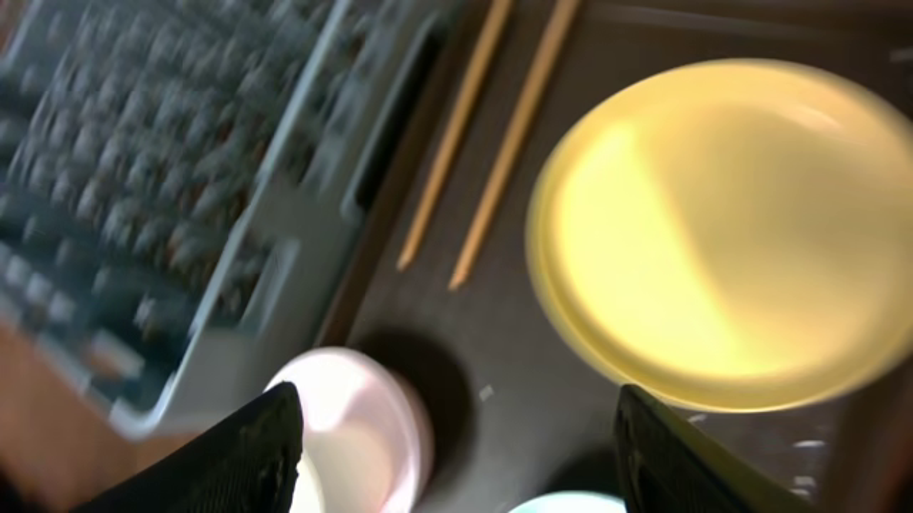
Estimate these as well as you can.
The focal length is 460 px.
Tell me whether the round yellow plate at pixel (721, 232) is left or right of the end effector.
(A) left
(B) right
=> (B)
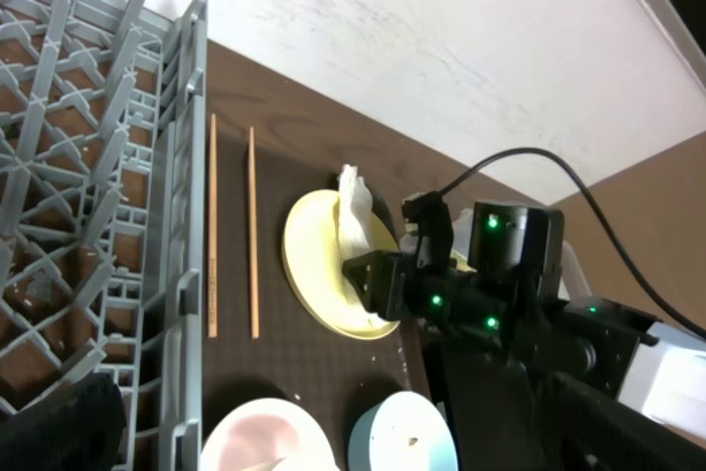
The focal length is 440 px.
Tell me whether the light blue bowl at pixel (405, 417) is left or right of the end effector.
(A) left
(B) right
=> (B)
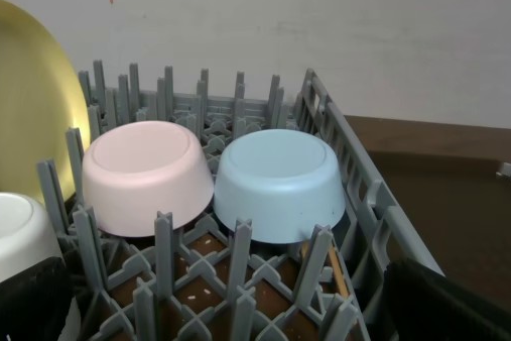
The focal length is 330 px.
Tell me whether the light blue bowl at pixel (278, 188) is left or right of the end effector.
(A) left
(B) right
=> (B)
